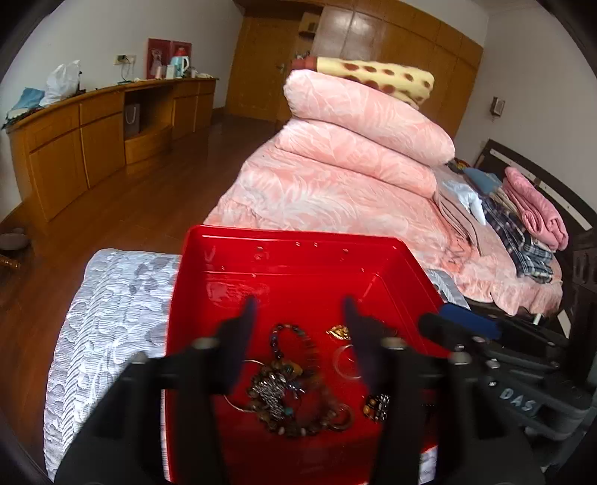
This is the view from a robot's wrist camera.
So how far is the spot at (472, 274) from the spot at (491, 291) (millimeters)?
~179mm
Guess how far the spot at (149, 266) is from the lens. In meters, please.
~0.229m
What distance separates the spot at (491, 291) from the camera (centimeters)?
~70.7cm
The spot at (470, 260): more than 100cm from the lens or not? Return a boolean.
false
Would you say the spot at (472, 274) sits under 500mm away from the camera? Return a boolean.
false
